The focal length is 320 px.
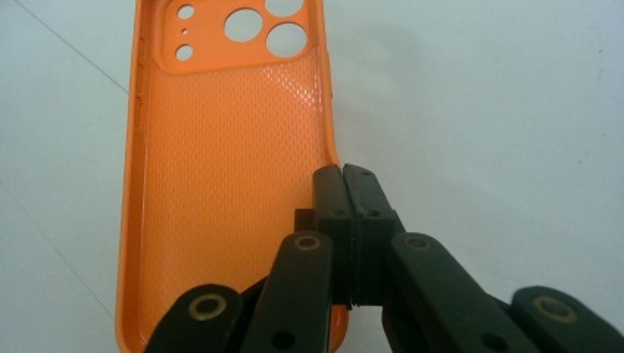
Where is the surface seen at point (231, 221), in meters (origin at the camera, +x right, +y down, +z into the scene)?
(-0.037, 0.021, 0.151)

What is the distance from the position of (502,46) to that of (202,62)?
16.9 cm

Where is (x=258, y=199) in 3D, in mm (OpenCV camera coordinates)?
(-25, 11, 152)

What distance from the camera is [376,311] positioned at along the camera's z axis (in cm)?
14.4

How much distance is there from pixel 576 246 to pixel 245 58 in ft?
0.615

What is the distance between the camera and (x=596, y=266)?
138 millimetres

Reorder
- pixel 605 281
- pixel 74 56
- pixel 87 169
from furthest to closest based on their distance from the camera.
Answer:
pixel 74 56 > pixel 87 169 > pixel 605 281

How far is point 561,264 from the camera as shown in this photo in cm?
14.0

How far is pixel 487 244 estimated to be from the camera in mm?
147

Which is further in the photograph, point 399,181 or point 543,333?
point 399,181

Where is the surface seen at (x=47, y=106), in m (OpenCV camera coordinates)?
(-0.174, -0.046, 0.209)

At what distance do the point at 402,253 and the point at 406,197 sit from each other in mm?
96

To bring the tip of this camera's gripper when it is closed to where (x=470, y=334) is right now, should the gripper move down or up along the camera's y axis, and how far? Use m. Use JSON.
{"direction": "down", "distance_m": 0.017}

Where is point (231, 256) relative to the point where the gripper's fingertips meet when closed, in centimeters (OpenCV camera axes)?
(-4.5, 3.0, 3.1)

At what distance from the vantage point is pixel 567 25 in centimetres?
17.7

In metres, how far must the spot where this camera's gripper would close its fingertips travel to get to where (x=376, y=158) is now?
0.063

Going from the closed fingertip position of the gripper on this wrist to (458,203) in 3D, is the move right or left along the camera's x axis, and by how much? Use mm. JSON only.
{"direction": "right", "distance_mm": 62}

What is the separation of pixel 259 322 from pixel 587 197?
168 mm

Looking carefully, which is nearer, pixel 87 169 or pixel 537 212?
pixel 537 212

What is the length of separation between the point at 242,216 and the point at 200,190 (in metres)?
0.027

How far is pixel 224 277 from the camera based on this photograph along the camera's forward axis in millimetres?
140

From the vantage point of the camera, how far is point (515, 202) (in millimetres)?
151

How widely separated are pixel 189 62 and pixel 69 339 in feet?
0.515

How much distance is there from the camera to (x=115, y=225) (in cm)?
17.6

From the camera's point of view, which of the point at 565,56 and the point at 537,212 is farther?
the point at 565,56

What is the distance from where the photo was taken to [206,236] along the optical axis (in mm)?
150

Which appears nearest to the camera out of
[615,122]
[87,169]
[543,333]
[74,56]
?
[543,333]
